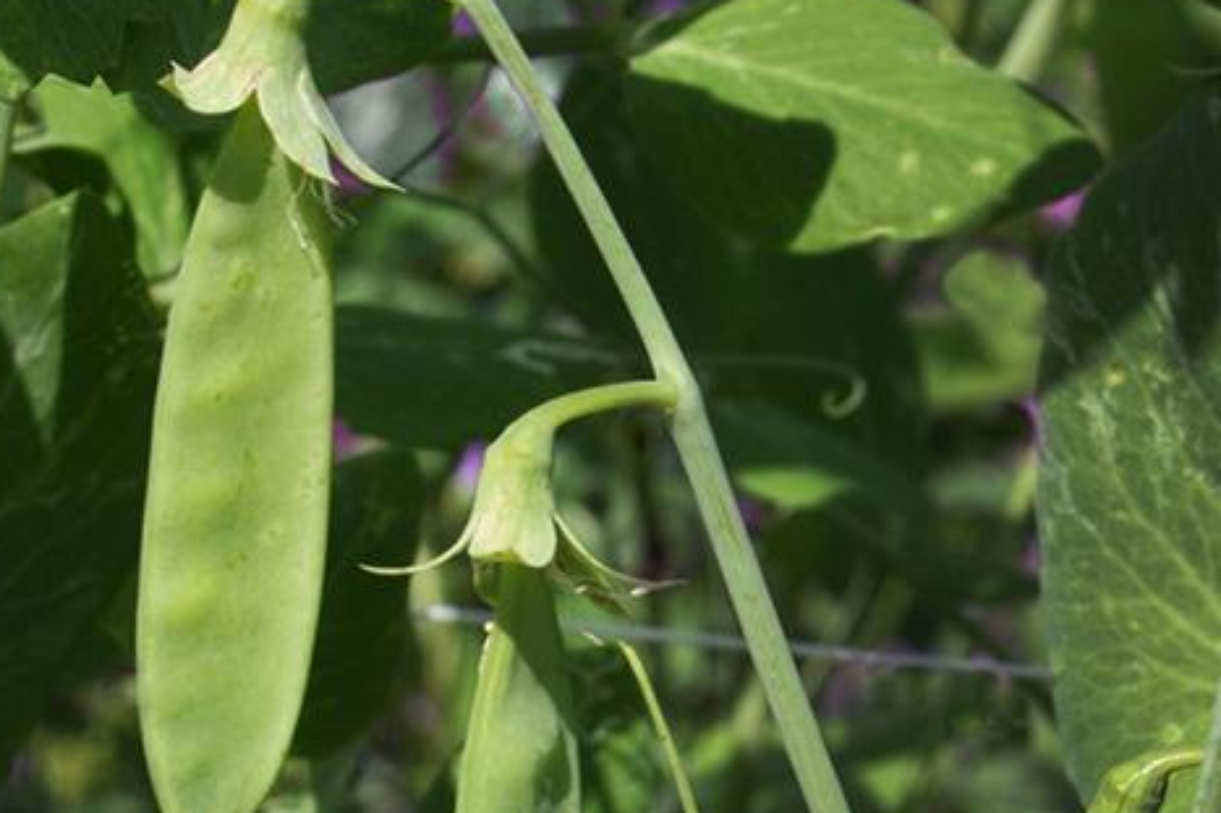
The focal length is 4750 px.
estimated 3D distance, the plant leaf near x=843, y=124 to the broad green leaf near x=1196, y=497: 6 cm
